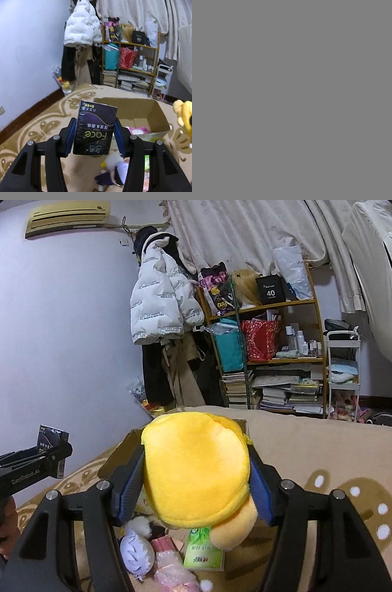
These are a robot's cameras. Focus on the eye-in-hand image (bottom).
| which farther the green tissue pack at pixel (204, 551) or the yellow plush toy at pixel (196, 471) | the green tissue pack |
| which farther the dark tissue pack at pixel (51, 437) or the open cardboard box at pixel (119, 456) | the open cardboard box |
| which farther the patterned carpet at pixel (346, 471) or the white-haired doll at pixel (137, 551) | the patterned carpet |
